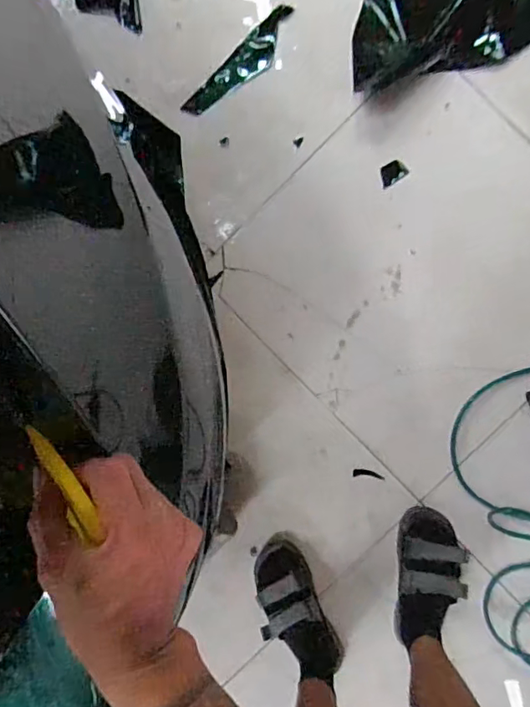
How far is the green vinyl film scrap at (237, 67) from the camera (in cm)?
100.3
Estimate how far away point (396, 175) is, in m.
0.98
